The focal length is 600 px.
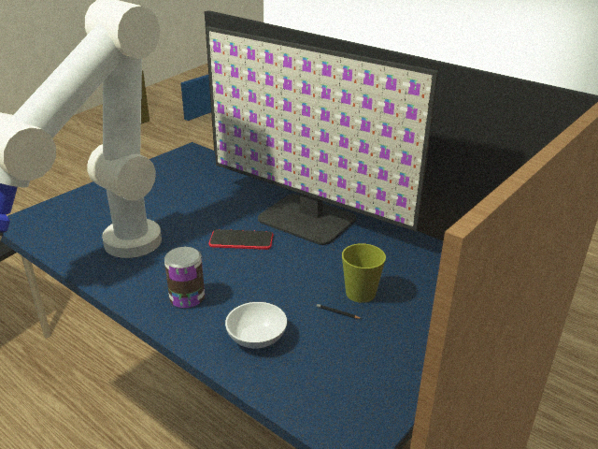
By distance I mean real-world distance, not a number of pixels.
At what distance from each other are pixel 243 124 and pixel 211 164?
13.07 inches

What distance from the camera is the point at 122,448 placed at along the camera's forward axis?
1969mm

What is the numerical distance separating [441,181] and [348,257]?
1.330 feet

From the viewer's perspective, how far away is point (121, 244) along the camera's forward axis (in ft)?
4.55

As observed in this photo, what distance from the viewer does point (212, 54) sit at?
4.896 feet

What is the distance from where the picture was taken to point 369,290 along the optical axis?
1.25 meters

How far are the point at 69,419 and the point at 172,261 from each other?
118.2 centimetres

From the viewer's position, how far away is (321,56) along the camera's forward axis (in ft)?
4.31

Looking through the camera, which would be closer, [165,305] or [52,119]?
[52,119]

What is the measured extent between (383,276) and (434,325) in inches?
26.94

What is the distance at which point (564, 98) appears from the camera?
125.1 centimetres

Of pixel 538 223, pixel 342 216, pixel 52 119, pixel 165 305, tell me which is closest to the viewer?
pixel 538 223

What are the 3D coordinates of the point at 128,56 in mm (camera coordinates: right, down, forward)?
(-347, -341, 1221)

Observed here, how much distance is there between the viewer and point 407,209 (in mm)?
1360

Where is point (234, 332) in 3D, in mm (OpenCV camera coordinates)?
(-125, 211, 1168)

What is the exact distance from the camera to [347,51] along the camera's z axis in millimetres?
1561

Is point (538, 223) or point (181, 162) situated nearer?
point (538, 223)
